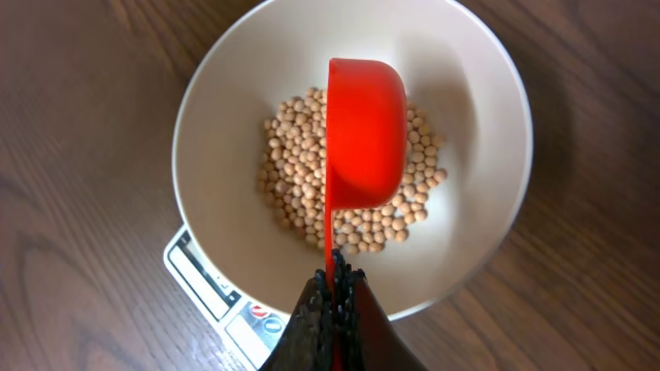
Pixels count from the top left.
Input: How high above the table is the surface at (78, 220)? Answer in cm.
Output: 0.0 cm.
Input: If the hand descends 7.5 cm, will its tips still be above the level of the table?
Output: Yes.
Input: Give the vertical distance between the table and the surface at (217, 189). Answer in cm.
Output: 7.8 cm.
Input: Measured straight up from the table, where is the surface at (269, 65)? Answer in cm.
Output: 7.3 cm.
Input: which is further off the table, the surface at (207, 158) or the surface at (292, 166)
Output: The surface at (207, 158).
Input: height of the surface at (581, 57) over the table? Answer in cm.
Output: 0.0 cm.
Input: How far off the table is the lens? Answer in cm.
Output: 24.7 cm.
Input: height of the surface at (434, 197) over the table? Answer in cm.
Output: 4.0 cm.
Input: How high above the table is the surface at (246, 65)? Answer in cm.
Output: 8.3 cm.
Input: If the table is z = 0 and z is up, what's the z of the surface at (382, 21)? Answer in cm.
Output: 8.5 cm.
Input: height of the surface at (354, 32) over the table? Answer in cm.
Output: 7.7 cm.
